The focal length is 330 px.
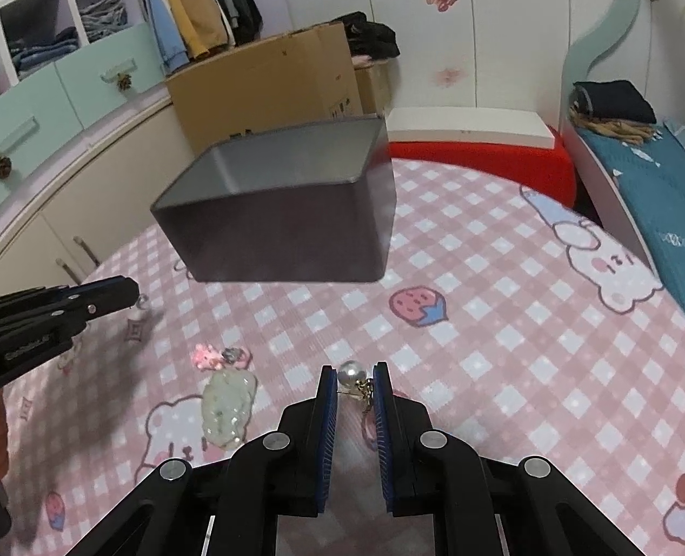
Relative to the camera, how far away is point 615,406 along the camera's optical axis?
0.11 m

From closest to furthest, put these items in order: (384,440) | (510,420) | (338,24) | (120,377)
(384,440) < (510,420) < (120,377) < (338,24)

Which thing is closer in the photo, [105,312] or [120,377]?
[105,312]

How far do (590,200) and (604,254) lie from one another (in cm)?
128.5

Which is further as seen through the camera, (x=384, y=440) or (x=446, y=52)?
(x=446, y=52)

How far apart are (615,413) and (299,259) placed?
0.619 ft

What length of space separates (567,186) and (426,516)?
4.158 feet

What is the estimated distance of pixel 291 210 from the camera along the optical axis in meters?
0.17

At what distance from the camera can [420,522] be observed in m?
0.10

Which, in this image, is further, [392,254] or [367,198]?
[392,254]

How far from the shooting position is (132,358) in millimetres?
195

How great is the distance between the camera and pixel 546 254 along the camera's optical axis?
0.595 ft

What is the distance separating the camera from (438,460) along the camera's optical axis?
6.7cm

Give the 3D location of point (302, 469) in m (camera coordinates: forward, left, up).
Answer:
(0.070, 0.010, -0.045)

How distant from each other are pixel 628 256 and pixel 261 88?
2.625 feet

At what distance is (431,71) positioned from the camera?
1.17 m

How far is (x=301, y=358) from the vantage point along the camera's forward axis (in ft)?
0.56

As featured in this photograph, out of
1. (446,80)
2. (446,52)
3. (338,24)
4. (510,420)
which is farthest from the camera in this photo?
(446,80)

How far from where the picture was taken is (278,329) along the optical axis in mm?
186

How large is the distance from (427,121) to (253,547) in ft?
4.36

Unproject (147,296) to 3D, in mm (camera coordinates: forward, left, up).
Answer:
(238, 158, -13)

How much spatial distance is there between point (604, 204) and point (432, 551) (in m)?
1.06

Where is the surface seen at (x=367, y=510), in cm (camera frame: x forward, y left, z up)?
(11.0, -0.9, -9.3)
